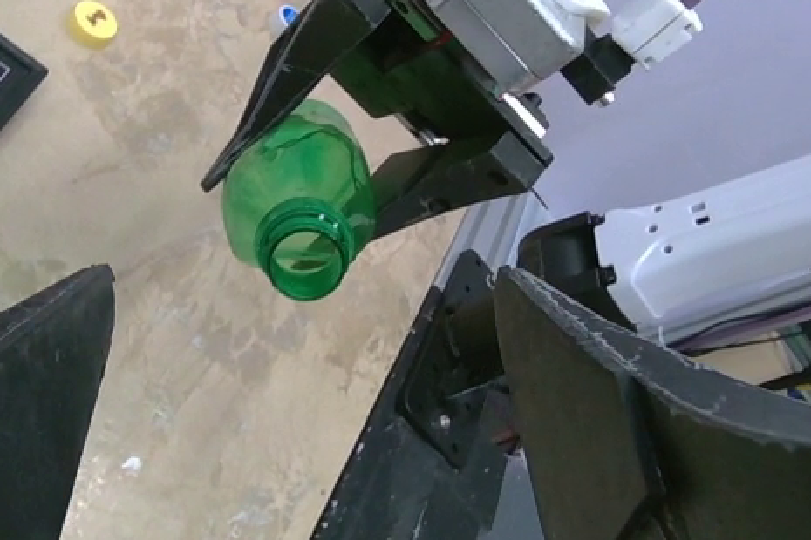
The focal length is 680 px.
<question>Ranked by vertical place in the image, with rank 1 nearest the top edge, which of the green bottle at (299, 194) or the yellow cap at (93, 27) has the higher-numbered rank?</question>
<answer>The green bottle.</answer>
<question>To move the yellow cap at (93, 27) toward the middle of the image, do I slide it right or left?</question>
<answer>Right.</answer>
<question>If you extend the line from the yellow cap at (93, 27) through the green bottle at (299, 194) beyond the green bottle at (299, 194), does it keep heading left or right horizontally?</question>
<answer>Right.</answer>
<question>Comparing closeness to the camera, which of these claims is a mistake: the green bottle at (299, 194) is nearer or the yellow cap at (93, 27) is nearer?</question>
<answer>The yellow cap is nearer.</answer>
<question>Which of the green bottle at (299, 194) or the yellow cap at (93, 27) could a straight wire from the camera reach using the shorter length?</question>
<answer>The green bottle.</answer>
